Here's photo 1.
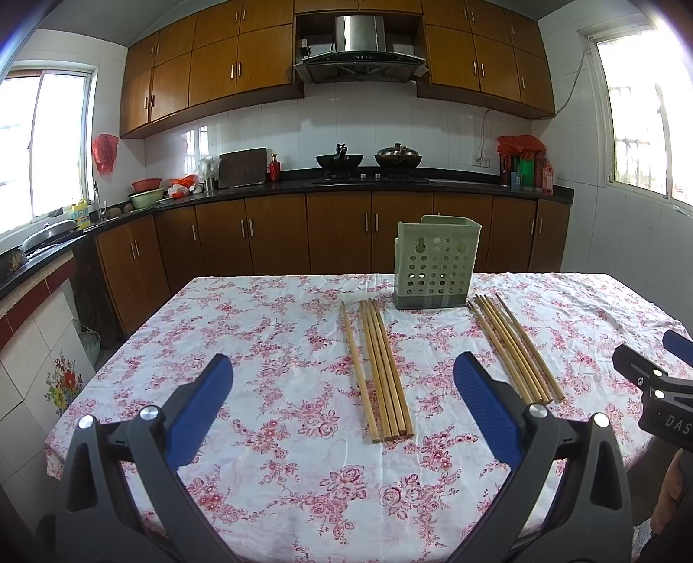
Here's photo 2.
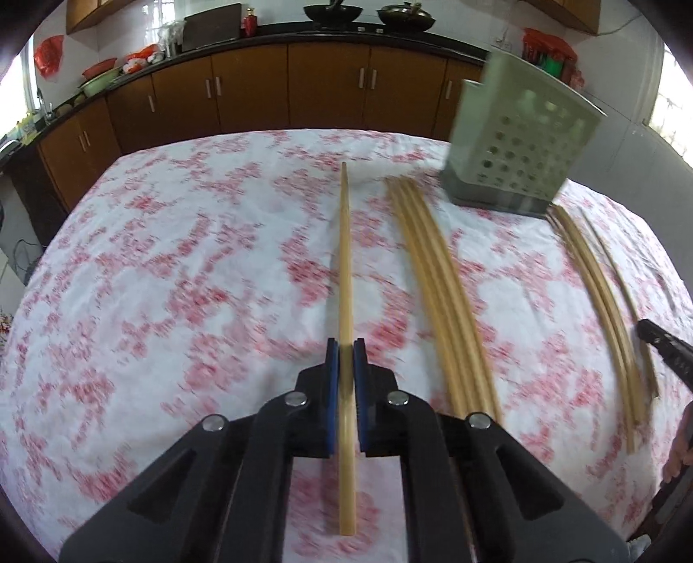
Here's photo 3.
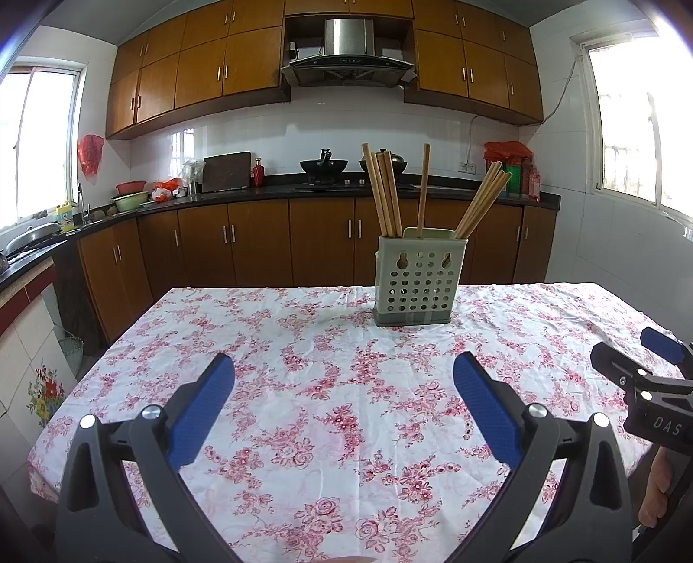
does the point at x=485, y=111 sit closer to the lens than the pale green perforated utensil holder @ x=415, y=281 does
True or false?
false
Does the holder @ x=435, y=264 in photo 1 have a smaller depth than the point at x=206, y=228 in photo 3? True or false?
true
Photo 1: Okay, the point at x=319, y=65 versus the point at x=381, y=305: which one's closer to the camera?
point at x=381, y=305
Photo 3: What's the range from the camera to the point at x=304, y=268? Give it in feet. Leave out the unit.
5
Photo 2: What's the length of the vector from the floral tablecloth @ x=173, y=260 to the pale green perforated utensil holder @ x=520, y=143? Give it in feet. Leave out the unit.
1
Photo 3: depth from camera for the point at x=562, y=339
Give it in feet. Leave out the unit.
1
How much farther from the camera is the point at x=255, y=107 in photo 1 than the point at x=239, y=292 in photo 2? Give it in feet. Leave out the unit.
5
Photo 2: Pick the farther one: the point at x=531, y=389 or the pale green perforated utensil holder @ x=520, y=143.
pale green perforated utensil holder @ x=520, y=143
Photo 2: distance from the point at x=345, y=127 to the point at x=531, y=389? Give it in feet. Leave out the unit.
5
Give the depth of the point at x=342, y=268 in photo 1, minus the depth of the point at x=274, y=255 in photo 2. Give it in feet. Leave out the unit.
5
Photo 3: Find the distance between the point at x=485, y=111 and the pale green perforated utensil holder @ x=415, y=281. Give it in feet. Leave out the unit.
7
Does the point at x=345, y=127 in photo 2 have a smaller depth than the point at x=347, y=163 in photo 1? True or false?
true
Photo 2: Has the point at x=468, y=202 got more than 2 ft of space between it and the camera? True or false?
false
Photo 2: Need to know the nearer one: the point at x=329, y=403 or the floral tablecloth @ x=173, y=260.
point at x=329, y=403
